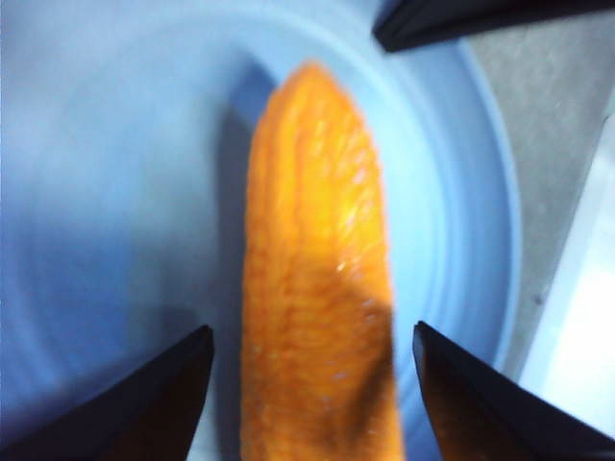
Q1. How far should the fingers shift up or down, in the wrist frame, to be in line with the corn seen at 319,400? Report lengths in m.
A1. In the tool frame, the up-or-down offset from the tool line to the corn seen at 319,400 is 0.013 m down.

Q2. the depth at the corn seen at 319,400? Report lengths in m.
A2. The z-distance from the camera to the corn seen at 319,400 is 0.117 m.

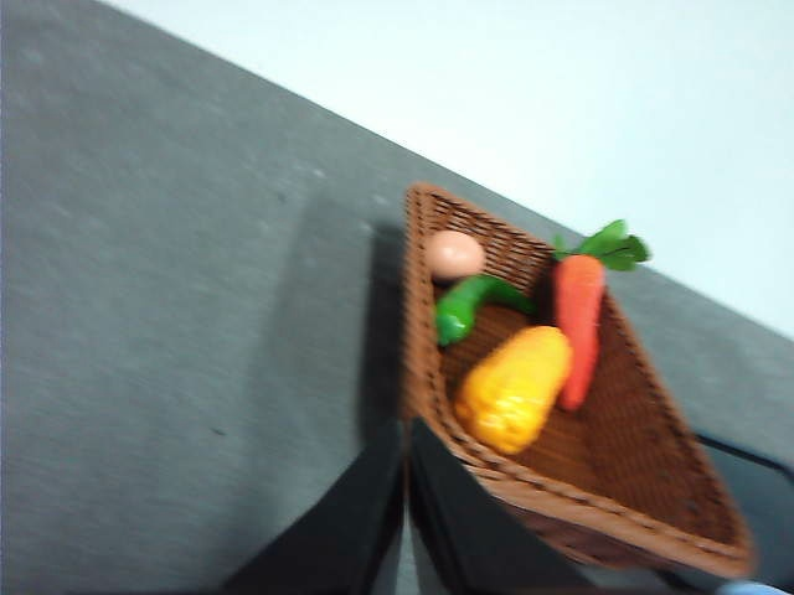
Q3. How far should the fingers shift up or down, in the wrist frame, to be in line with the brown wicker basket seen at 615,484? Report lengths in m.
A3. In the tool frame, the up-or-down offset from the tool line to the brown wicker basket seen at 615,484 is 0.155 m down.

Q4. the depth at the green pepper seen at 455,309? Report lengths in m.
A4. The z-distance from the camera to the green pepper seen at 455,309 is 0.364 m.

